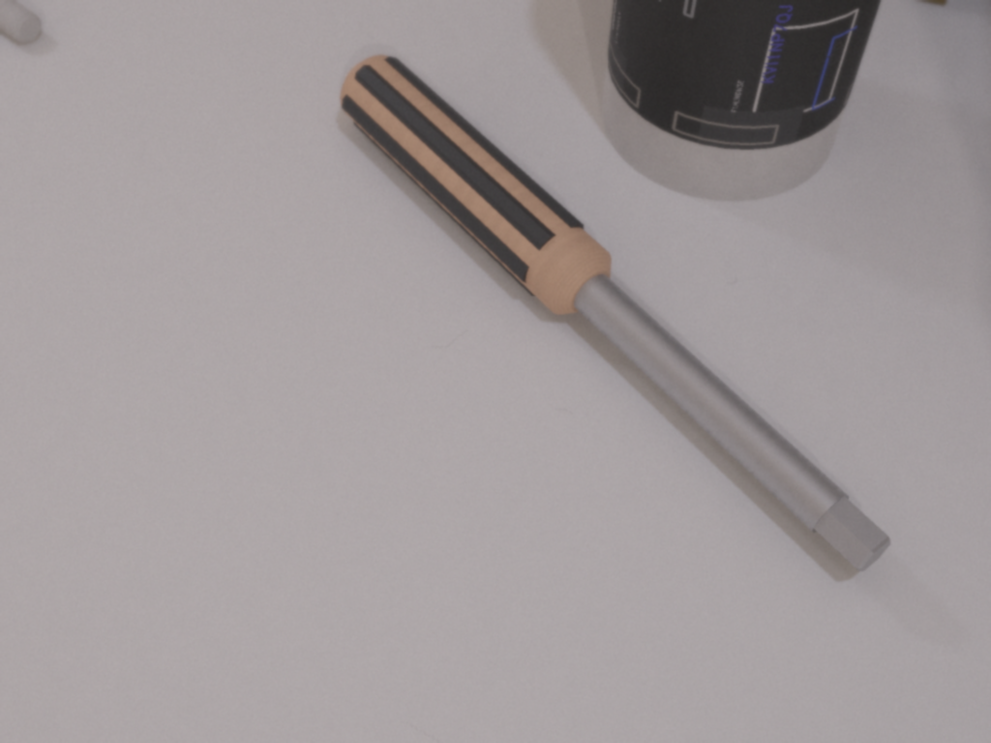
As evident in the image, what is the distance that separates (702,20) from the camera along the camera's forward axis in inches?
8.73

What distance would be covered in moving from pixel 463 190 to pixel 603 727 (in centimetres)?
10.7

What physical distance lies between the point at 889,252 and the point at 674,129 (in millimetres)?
52

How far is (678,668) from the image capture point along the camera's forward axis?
19.4 cm

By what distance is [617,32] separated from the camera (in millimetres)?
245

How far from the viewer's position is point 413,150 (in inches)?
9.66

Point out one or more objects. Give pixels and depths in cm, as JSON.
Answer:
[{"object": "screwdriver", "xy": [583, 283], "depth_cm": 22.5}]

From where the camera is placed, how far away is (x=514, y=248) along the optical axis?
0.756 ft

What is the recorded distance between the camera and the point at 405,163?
0.811 feet

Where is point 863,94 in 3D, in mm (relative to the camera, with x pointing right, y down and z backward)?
(85, -64, -277)

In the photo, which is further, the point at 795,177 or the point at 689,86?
the point at 795,177

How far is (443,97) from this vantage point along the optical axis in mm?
274

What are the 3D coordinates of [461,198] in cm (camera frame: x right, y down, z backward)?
(-0.7, -3.4, -23.8)

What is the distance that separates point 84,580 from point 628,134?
5.57 inches

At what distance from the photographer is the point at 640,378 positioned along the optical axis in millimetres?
228

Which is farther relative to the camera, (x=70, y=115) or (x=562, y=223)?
(x=70, y=115)

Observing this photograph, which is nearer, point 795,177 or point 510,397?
point 510,397

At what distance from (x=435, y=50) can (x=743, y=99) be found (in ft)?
0.275
